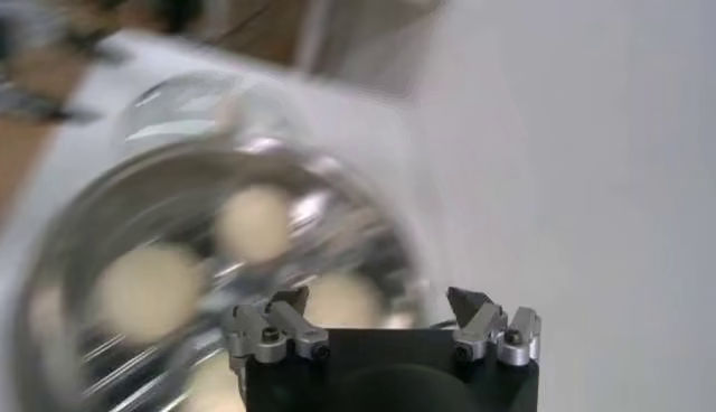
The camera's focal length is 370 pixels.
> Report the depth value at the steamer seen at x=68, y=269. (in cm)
27.3 cm or so.
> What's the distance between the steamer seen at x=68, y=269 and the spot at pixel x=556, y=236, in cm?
Straight line: 45.7 cm.
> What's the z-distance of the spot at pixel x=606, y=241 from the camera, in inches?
Its depth is about 13.8 in.
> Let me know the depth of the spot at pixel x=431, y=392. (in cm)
I'd say 12.2 cm.
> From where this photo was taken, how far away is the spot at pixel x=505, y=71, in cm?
Close to 53.8 cm.
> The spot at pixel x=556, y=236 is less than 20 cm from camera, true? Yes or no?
No.
